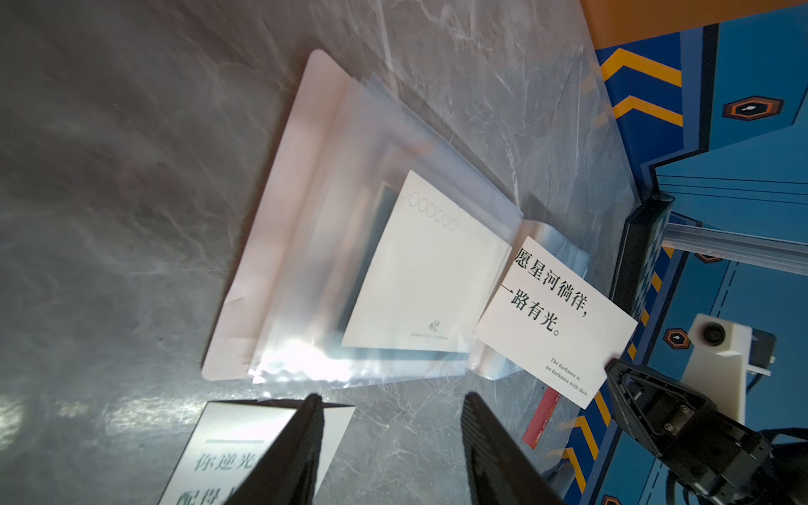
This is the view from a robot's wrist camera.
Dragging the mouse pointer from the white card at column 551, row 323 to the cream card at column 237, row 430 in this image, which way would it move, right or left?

Left.

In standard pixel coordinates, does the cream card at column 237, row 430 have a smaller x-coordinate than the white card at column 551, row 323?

Yes.

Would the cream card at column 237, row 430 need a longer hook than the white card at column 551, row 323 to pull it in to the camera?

No.

